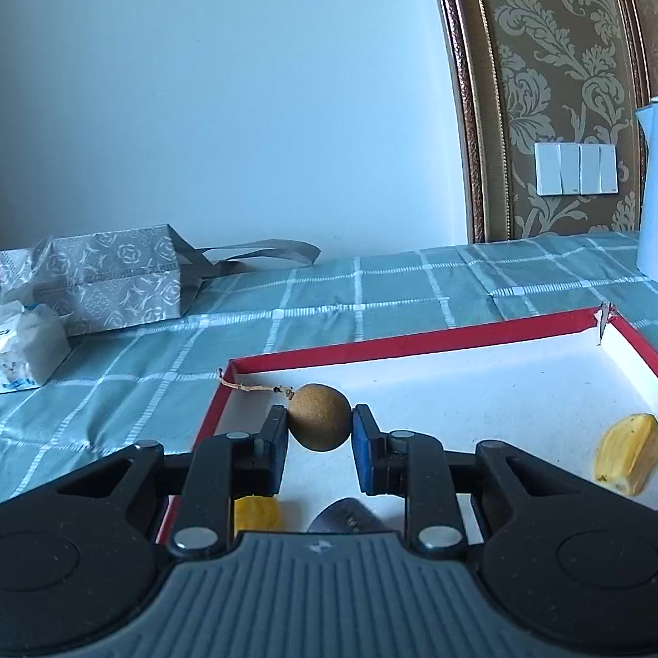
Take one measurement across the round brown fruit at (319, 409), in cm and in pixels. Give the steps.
Real span ≈ 2.4 cm
Endpoints: (319, 384), (319, 452)
Span in the image = 452 - 384 = 68 px
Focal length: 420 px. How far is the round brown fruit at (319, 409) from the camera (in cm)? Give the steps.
Depth = focal length · real span / span in the image = 420 · 2.4 / 68 = 14.8 cm
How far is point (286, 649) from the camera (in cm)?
3.9
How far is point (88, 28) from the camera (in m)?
0.584
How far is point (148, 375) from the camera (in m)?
0.391
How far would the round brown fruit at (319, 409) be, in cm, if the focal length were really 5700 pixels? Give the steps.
Depth = focal length · real span / span in the image = 5700 · 2.4 / 68 = 201.2 cm
